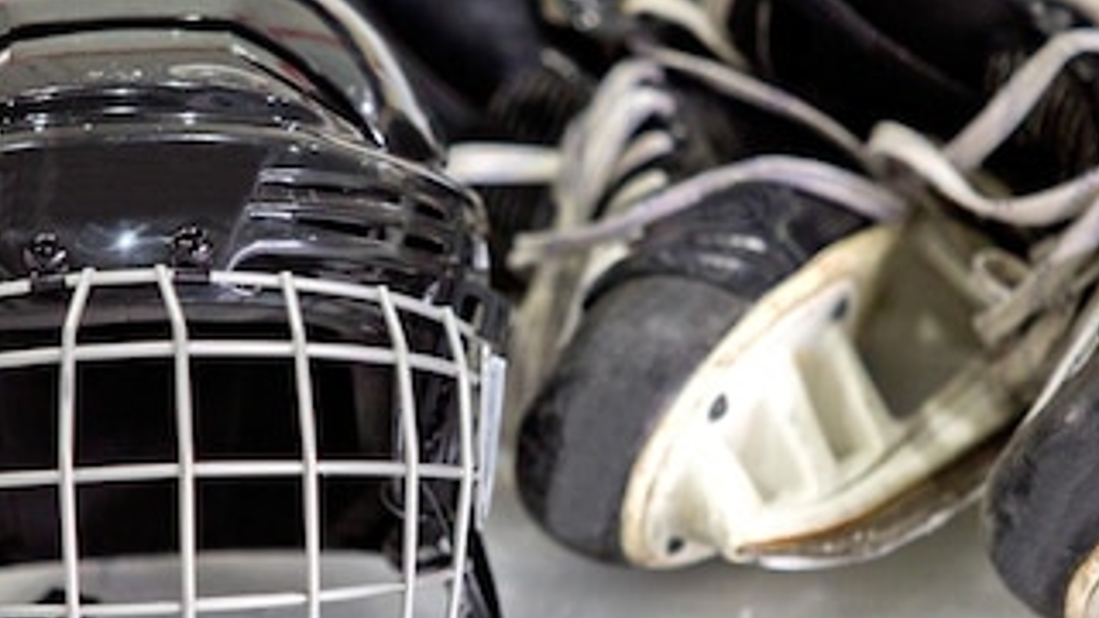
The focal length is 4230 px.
Can you see whether the ice skate seen at 599,163 or the skate toe cap seen at 1097,461 is farther from the camera?
a: the ice skate
b: the skate toe cap
Answer: a
